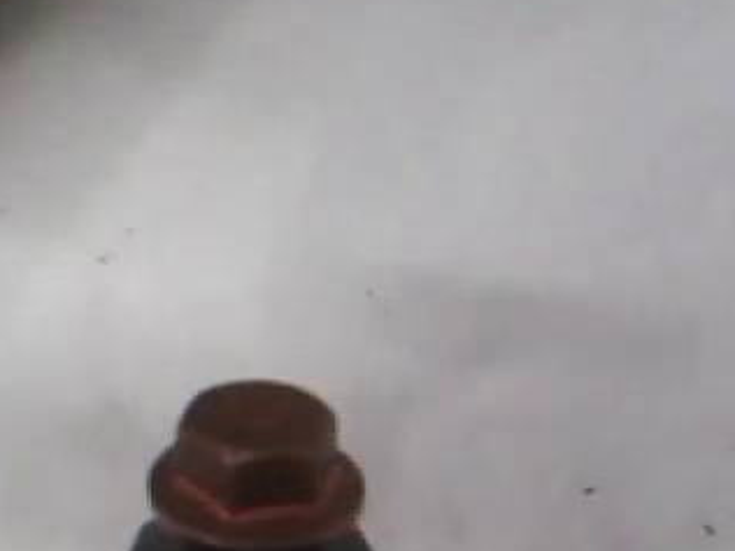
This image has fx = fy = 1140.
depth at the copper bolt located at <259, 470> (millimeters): 99
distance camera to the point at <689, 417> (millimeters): 158
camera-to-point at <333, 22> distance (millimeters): 143
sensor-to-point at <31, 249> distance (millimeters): 148
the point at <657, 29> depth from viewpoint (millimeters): 146
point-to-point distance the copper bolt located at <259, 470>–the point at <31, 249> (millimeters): 63
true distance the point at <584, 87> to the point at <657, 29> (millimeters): 11
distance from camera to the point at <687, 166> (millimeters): 151
